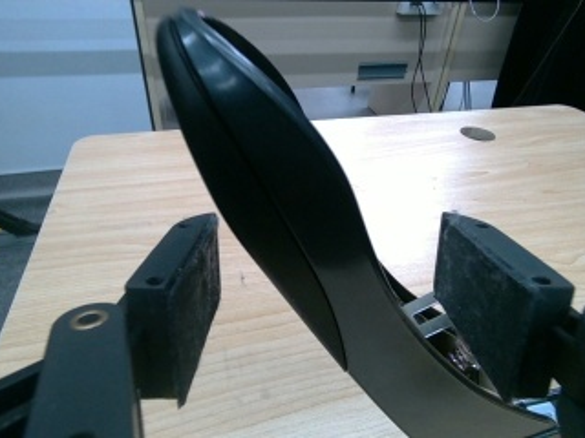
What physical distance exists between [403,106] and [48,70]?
1.331 metres

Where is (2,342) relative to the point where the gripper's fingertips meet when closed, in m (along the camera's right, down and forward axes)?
(-0.200, 0.075, 0.145)

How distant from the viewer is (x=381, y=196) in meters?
0.428

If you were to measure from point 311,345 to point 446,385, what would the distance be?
0.180 m

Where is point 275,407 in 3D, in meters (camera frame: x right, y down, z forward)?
(-0.010, 0.112, 0.234)

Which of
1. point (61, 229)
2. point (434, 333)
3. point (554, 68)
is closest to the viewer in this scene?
point (434, 333)

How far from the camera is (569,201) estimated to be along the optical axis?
0.439 metres

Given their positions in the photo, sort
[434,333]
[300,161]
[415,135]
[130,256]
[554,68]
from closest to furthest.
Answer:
[300,161], [434,333], [130,256], [415,135], [554,68]

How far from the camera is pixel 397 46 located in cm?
153.2

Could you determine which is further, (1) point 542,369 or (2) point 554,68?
(2) point 554,68

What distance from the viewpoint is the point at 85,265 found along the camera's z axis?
1.051 feet

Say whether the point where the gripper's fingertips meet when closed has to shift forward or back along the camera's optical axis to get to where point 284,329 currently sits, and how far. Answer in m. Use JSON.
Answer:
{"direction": "forward", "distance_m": 0.167}

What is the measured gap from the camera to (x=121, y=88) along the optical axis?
1321mm

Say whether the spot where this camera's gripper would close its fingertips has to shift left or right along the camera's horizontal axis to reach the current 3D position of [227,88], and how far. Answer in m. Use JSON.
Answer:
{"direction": "left", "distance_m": 0.017}

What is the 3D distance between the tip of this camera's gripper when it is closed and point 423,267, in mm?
252

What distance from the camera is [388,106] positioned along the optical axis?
171.7 cm

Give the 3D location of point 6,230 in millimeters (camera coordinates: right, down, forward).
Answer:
(-918, 38, 1252)

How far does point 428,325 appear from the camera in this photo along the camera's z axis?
9.6 cm

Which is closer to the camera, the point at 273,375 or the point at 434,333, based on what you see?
the point at 434,333

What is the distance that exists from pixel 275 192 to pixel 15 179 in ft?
5.334

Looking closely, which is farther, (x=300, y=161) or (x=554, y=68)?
(x=554, y=68)

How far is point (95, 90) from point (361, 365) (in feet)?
4.752

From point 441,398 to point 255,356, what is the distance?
176 millimetres

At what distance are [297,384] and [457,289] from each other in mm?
183

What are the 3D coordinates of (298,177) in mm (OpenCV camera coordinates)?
(1, -6, 63)

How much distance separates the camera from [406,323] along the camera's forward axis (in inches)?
3.59

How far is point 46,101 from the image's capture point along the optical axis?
1271mm
